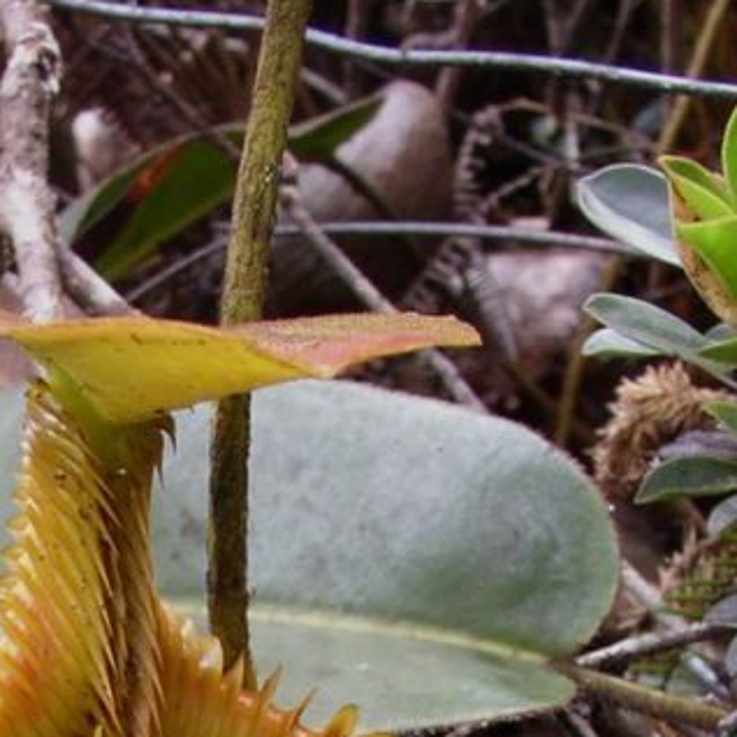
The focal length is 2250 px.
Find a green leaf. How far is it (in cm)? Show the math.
Pixel: (188, 186)
Opposite edges: (75, 237), (381, 98)
Span in the image = √((381 - 75)² + (237 - 98)²) = 336 px
True span ≈ 6.5 cm
Distance = focal length · true span / span in the image = 2250 · 6.5 / 336 = 43.5 cm
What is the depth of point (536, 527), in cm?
30.4
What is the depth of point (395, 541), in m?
0.31
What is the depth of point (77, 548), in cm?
22.9
